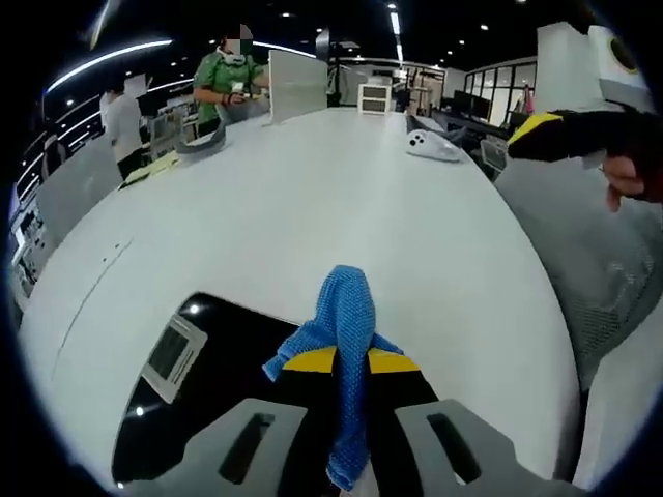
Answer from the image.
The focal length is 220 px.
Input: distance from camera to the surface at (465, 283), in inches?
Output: Roughly 7.0 inches
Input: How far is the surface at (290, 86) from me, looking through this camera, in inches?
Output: Roughly 32.3 inches
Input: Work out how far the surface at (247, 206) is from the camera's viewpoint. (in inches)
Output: Roughly 10.6 inches
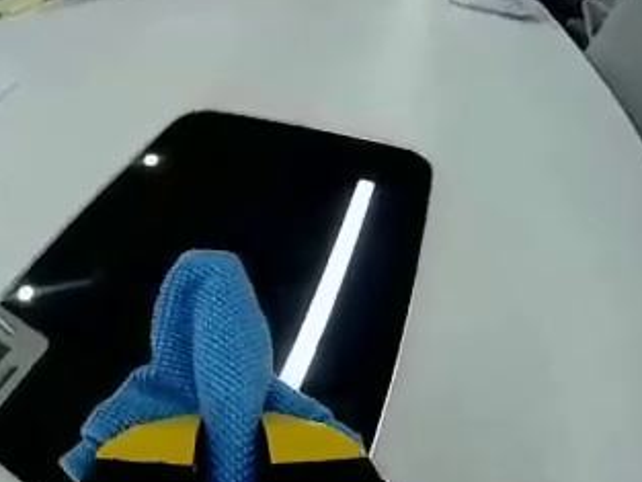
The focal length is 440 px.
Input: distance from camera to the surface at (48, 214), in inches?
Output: Roughly 7.7 inches
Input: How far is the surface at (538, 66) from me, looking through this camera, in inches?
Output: Roughly 15.6 inches
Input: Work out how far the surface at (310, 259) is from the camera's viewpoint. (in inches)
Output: Roughly 7.2 inches
